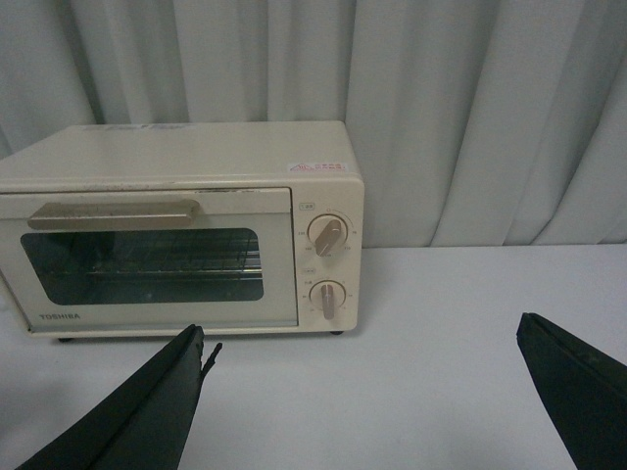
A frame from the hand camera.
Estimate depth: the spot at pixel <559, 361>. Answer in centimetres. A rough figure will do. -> The distance from the camera to the spot at pixel <559, 361> is 9 centimetres.
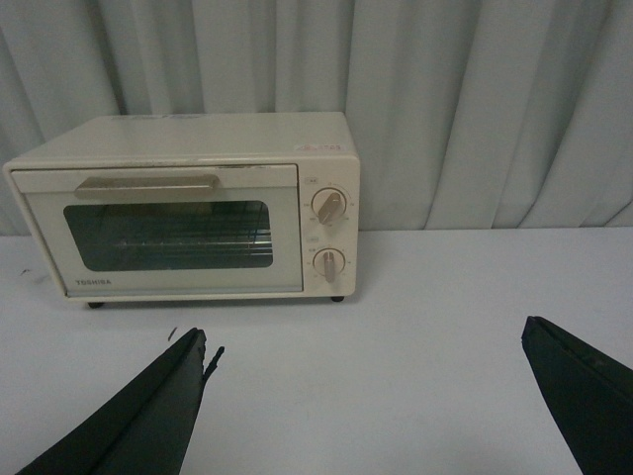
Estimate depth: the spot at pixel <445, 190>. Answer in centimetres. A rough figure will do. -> The distance from the camera to the spot at pixel <445, 190> is 58 centimetres.
